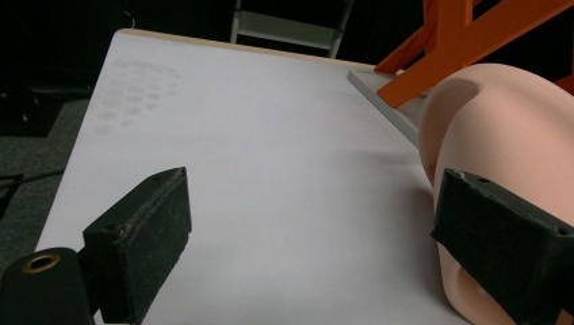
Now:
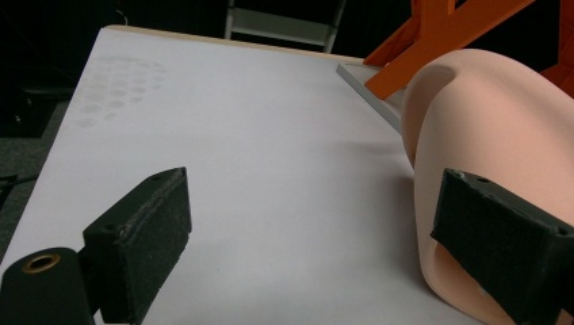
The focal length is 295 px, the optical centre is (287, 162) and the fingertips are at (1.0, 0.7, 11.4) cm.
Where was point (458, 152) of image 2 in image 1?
[480, 165]
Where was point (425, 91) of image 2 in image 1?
[446, 104]
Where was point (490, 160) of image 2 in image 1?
[514, 172]
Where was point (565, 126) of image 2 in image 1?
out of view
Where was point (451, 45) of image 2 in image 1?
[469, 56]
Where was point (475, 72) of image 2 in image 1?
[499, 87]
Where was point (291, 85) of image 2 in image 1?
[303, 93]
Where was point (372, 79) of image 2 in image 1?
[385, 87]
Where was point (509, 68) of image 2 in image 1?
[532, 83]
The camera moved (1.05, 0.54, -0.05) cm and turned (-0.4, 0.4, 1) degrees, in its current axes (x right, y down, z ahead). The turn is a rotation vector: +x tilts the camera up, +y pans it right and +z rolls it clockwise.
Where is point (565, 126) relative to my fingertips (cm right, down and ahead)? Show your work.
In image 1: out of view, so can't triangulate
Estimated depth ≈ 13.5 cm
Right of the camera ≈ 12.9 cm
Down from the camera ≈ -1.7 cm
From the fingertips = (right, down, depth) - fingertips = (12.9, -1.7, 13.5) - (1.0, 0.7, 11.4) = (11.9, -2.4, 2.1) cm
Would closing now pinch that exact spot? no
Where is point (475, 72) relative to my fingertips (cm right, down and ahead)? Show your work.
In image 1: (499, 87)
Lens distortion: small
With the camera's turn undone = (499, 87) rotated by (0.4, -0.4, -1) degrees = (495, 82)
Disparity in x = 495 - 475 = 20 px
Pixels from centre = 495 - 287 = 208 px
Depth = (focal length * move right - pixels from centre * move ahead) / disparity = (295 * 1.05 - 208 * (-0.05)) / 20 = (309.75 - (-10.4)) / 20 = 320.15 / 20 = 16.0 cm
Right of the camera ≈ 10.4 cm
Down from the camera ≈ -5.0 cm
From the fingertips = (right, down, depth) - fingertips = (10.4, -5.0, 16.0) - (1.0, 0.7, 11.4) = (9.4, -5.7, 4.6) cm
Would closing now pinch that exact spot? no
